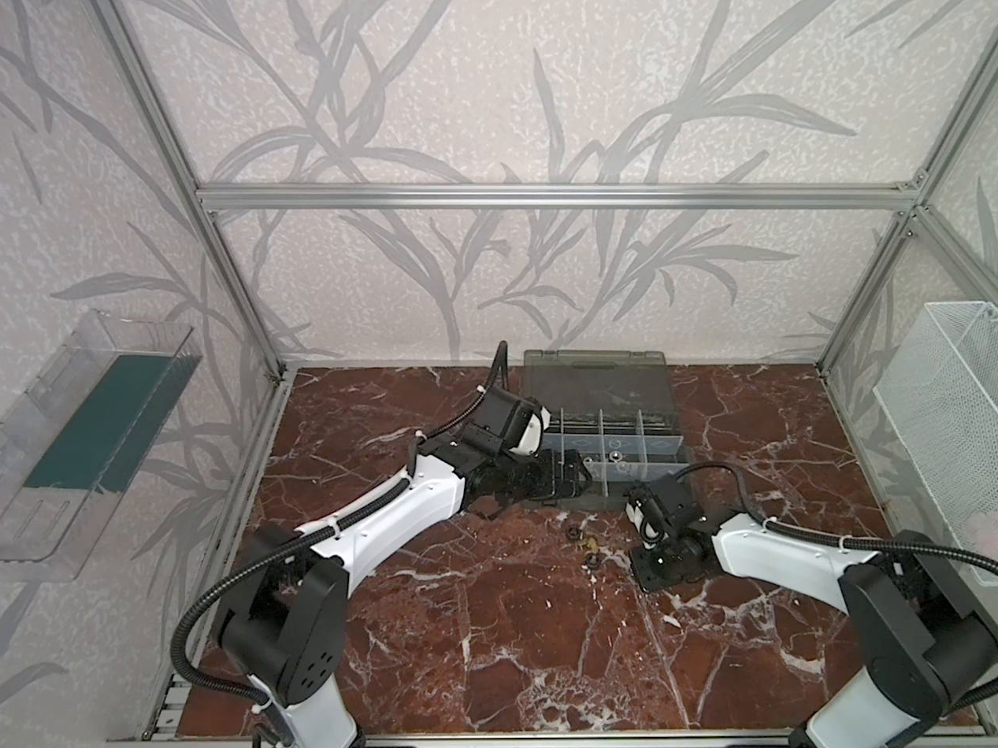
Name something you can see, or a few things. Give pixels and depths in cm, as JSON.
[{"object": "aluminium frame post", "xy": [863, 294], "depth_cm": 111.4}, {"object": "aluminium back crossbar", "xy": [862, 197], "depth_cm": 96.9}]
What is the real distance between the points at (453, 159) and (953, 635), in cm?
89.5
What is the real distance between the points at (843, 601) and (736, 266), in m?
0.767
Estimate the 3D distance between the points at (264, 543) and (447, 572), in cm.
49.5
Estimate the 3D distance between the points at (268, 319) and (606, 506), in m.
0.777
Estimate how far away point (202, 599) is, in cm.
42.9
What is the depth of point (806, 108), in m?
0.885
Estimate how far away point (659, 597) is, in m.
0.916
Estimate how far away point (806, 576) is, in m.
0.555
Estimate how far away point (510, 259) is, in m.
1.092
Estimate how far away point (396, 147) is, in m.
0.925
